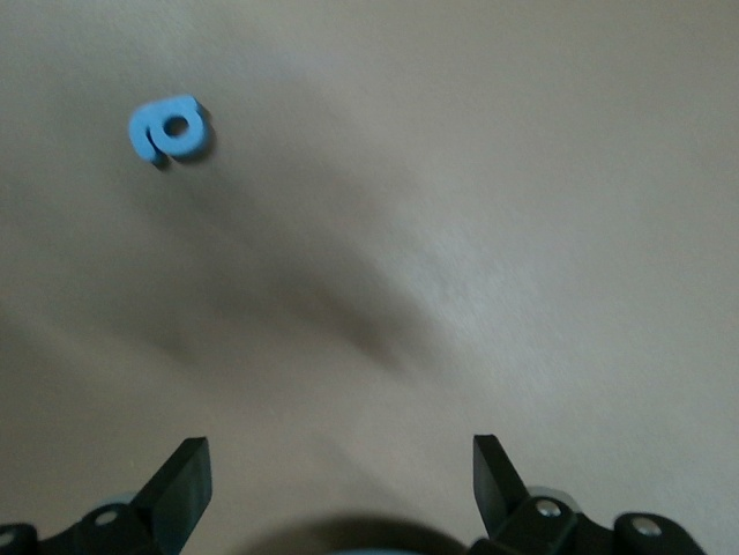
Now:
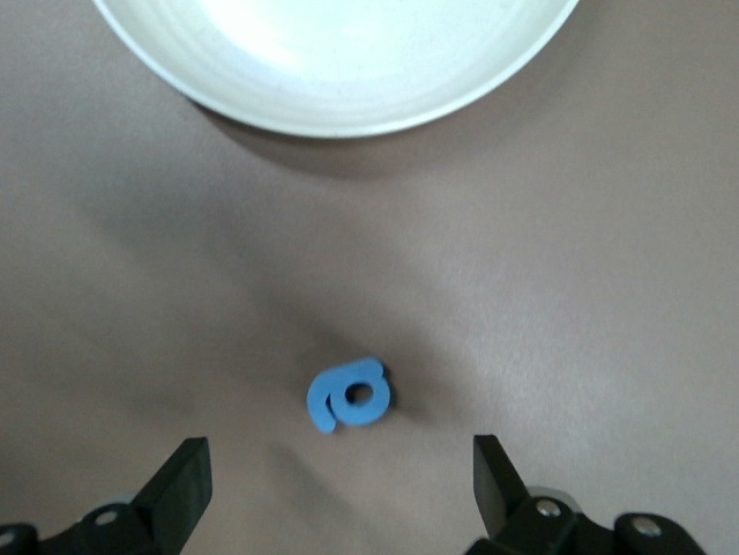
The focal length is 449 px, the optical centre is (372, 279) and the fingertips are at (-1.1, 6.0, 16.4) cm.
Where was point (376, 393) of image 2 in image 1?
[191, 127]
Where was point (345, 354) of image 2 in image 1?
[162, 89]
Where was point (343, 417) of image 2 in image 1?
[162, 147]
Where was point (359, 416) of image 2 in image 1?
[176, 147]
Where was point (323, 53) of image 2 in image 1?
out of view
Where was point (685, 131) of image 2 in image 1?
out of view
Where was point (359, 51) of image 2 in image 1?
out of view
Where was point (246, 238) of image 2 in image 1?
out of view
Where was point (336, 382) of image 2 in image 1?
[155, 114]
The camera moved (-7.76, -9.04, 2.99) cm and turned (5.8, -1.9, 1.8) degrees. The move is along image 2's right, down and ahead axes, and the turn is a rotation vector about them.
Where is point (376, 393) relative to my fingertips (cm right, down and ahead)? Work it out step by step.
Same point in image 1: (191, 127)
Lens distortion: small
Corrected for the turn = (191, 127) rotated by (-5.8, 1.9, -1.8) degrees = (209, 183)
Shift in y = 183 - 393 = -210 px
Pixels from centre = 183 - 279 = -96 px
Depth = (focal length * move down - pixels from centre * move ahead) / shift = (449 * (-9.04) - (-96) * 2.99) / (-210) = (-4058.96 - (-287.04)) / (-210) = -3771.92 / (-210) = 18.0 cm
Right of the camera = (x - centre x) * depth / focal length = (376 - 372) * 18.0 / 449 = 0.2 cm
Down from the camera = (y - centre y) * depth / focal length = (393 - 279) * 18.0 / 449 = 4.6 cm
From the fingertips = (right, down, depth) - fingertips = (0.2, 4.6, 18.0) - (-1.1, 6.0, 16.4) = (1.3, -1.4, 1.6) cm
Between the fingers? no
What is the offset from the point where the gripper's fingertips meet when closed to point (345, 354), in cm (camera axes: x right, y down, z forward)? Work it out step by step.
Same point in image 1: (162, 89)
Lens distortion: small
Corrected for the turn = (162, 89) rotated by (-5.8, 1.9, -1.8) degrees = (182, 149)
Shift in y = 149 - 354 = -205 px
Pixels from centre = 149 - 279 = -130 px
Depth = (focal length * move down - pixels from centre * move ahead) / shift = (449 * (-9.04) - (-130) * 2.99) / (-205) = (-4058.96 - (-388.7)) / (-205) = -3670.26 / (-205) = 17.9 cm
Right of the camera = (x - centre x) * depth / focal length = (345 - 372) * 17.9 / 449 = -1.1 cm
Down from the camera = (y - centre y) * depth / focal length = (354 - 279) * 17.9 / 449 = 3.0 cm
From the fingertips = (right, down, depth) - fingertips = (-1.1, 3.0, 17.9) - (-1.1, 6.0, 16.4) = (0.0, -3.0, 1.5) cm
Between the fingers? no
